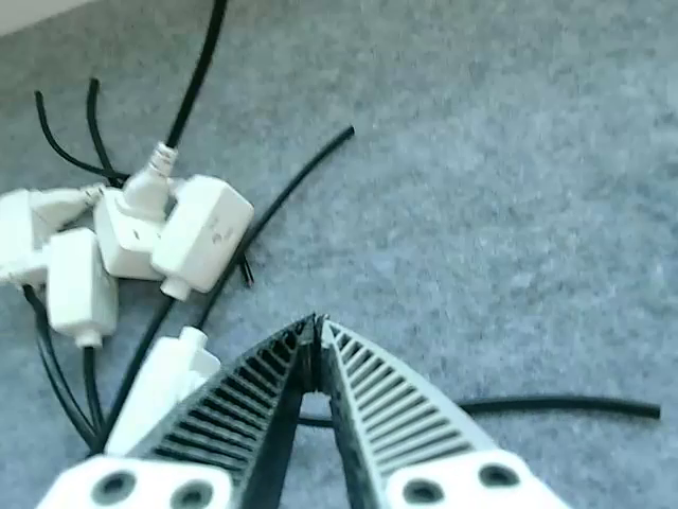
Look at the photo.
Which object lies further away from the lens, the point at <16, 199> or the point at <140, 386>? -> The point at <16, 199>
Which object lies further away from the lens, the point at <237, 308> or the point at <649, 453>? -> The point at <237, 308>
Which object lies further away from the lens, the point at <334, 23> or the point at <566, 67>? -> The point at <334, 23>
